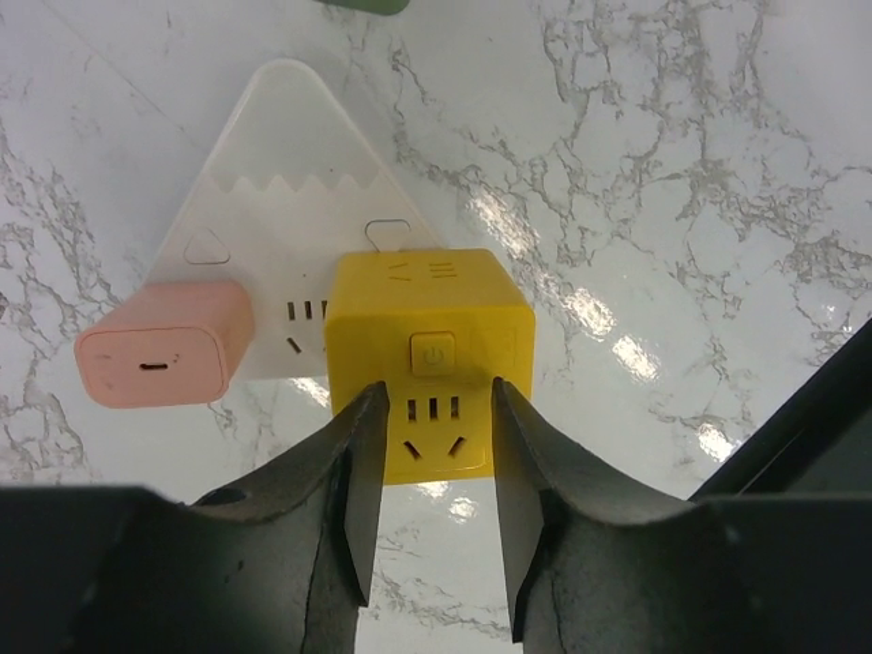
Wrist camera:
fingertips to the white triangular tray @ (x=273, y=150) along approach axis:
8cm
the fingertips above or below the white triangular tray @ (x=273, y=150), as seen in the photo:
below
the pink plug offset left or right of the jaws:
left: 8cm
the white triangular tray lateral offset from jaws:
left: 6cm
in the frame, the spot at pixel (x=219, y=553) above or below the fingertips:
below
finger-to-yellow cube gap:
1cm
